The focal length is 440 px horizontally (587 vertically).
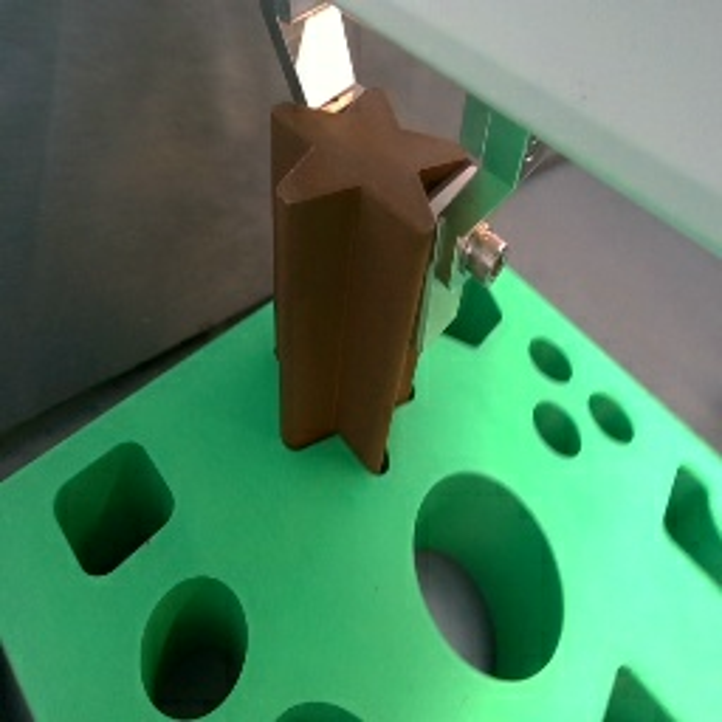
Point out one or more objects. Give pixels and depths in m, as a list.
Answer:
- green board [286, 579]: 0.126 m

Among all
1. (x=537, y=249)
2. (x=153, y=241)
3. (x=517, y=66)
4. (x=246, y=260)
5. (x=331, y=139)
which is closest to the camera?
(x=517, y=66)

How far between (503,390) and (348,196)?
0.345 ft

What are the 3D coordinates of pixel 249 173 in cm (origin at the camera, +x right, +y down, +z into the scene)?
(-5.5, -7.7, 23.7)

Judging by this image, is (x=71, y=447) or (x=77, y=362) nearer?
(x=71, y=447)

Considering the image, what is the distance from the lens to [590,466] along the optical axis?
171mm

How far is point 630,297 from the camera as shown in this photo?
0.349 meters

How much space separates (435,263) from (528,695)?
0.095 metres

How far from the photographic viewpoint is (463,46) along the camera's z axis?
7.5 cm

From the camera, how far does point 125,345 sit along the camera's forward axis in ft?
0.666

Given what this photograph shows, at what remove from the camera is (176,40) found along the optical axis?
0.210 m

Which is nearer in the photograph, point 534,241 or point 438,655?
point 438,655

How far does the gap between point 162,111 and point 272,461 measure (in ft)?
0.476

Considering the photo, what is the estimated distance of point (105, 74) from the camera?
193 millimetres

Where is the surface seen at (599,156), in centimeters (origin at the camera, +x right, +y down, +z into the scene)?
(3.8, -2.4, 6.7)

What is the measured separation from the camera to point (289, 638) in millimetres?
118

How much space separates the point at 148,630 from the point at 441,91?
321 millimetres

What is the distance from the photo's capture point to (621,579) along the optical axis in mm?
149
